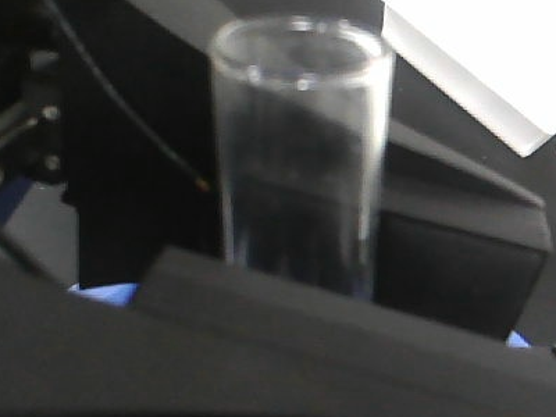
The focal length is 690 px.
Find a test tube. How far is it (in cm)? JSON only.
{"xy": [302, 153], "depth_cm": 9.5}
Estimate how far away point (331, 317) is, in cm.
7.0
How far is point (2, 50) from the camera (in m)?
0.117
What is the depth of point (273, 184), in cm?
9.6
